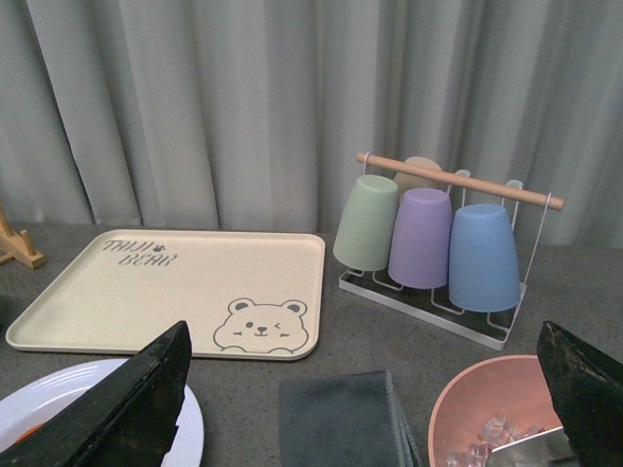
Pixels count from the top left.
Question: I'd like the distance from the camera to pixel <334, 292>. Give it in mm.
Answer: 594 millimeters

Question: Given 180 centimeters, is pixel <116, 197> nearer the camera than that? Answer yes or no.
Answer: Yes

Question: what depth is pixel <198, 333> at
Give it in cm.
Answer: 52.7 centimeters

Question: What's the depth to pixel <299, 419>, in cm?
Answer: 40.8 centimeters

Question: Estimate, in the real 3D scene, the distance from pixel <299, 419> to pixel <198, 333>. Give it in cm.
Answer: 18.4 centimeters

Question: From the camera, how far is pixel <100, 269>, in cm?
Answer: 65.4 centimeters

